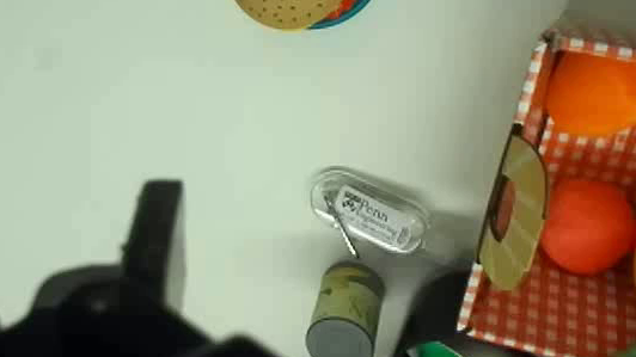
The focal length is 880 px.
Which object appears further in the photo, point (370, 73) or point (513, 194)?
point (370, 73)

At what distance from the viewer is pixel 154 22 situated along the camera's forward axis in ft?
1.804

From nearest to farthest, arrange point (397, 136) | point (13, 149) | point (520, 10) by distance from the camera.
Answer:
point (520, 10)
point (397, 136)
point (13, 149)

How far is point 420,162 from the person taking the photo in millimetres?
566

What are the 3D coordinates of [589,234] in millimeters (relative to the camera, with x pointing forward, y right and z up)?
(505, 150, -30)

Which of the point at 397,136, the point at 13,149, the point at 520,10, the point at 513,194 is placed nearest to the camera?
the point at 513,194

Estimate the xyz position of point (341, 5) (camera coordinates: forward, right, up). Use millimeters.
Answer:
(504, 13, 101)

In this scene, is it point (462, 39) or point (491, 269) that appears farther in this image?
point (462, 39)

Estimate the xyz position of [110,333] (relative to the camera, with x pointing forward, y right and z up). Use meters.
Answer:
(0.108, -0.026, -0.019)

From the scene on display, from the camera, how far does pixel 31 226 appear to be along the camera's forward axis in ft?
2.149

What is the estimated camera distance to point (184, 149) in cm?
59.5

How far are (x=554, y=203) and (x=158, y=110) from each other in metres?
0.257

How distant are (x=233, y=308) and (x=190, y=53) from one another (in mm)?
204

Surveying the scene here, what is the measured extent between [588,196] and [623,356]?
0.293ft

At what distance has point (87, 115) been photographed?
596 mm

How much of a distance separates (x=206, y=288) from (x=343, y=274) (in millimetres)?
113

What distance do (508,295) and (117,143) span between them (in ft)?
0.907

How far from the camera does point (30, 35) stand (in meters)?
0.571

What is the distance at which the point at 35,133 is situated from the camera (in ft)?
2.004

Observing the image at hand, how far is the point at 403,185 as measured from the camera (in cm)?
57.6

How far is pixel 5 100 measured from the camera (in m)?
0.602

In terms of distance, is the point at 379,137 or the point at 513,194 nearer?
the point at 513,194

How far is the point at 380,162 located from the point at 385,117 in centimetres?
3.3
